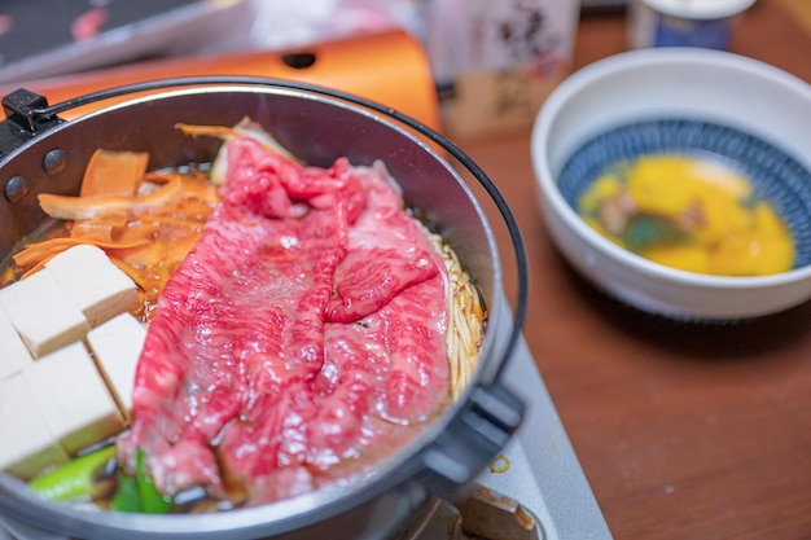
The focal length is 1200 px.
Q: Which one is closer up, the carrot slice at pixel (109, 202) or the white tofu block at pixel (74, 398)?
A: The white tofu block
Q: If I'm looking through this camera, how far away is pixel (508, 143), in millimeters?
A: 842 millimeters
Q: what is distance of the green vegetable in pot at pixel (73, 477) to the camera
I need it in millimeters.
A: 488 millimeters
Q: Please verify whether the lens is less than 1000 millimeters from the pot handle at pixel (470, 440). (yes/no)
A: Yes
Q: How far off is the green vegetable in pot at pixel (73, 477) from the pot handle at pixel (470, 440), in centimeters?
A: 16.3 centimeters
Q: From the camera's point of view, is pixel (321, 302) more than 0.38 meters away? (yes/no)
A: Yes
